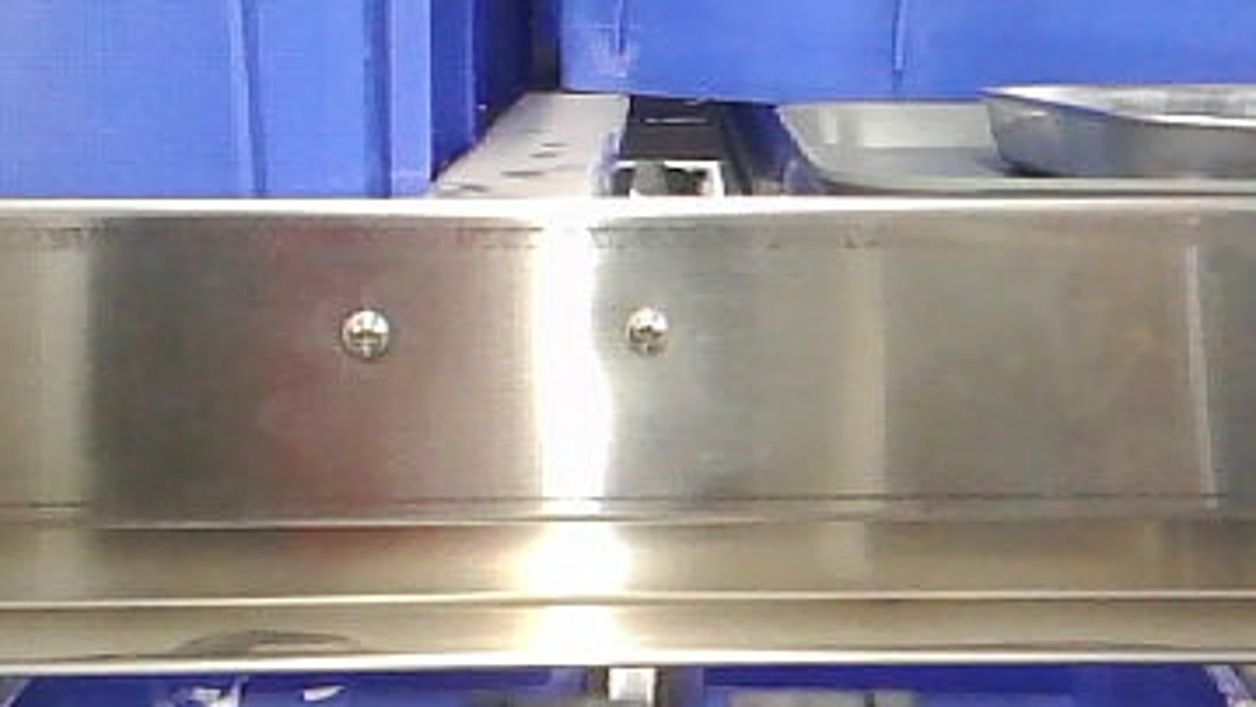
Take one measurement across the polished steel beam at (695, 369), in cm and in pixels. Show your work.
Real size ≈ 9.3 cm
Endpoints: (695, 203), (697, 654)
Apparent size = √((697 − 695)² + (654 − 203)²) = 451 px
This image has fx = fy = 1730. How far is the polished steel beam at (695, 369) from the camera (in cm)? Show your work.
Depth = focal length × real size / apparent size = 1730 × 9.3 / 451 = 35.7 cm
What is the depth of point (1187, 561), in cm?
35.5
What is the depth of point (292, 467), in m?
0.347
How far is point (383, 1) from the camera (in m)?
0.381
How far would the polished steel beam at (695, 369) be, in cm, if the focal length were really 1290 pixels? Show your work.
Depth = focal length × real size / apparent size = 1290 × 9.3 / 451 = 26.6 cm
